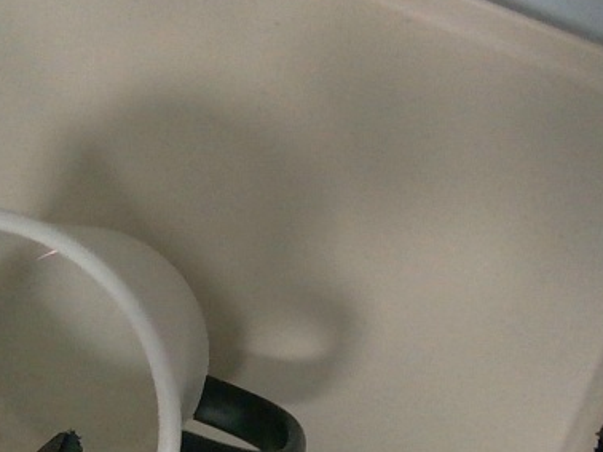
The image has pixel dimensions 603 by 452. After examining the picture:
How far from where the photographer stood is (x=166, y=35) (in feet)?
0.737

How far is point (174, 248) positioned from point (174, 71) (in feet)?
0.201

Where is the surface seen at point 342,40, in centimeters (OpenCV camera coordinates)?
(1.3, -6.2, 22.5)

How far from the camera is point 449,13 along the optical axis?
224 millimetres

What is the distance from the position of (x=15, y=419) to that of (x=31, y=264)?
0.057 metres

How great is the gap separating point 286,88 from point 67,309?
0.358ft

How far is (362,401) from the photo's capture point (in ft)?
0.734

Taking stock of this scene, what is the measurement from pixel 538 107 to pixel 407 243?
6.4cm

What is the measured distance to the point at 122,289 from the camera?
13.6 centimetres

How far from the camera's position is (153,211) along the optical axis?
0.222 meters

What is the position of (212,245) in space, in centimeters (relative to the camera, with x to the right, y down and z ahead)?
(-3.1, 0.7, 22.2)

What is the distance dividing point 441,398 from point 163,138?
134 mm

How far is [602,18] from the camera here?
0.749 ft

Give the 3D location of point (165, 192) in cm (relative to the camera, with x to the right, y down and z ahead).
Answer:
(-4.8, -1.2, 22.2)

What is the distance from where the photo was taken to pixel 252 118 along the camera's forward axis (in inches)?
8.81

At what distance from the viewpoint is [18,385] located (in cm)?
22.1

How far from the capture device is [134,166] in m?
0.223

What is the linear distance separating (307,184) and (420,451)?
0.339ft
